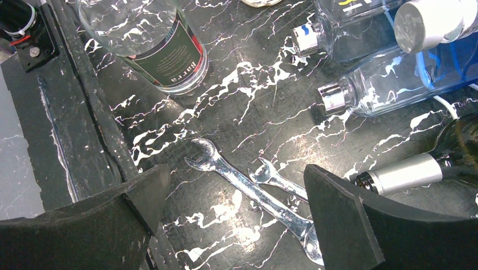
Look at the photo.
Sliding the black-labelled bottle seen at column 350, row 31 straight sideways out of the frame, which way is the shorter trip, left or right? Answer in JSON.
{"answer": "right"}
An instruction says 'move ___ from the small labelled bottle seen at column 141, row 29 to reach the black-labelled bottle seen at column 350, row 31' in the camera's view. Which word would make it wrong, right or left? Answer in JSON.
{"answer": "left"}
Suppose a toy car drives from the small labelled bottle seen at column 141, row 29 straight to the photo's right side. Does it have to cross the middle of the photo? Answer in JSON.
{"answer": "yes"}
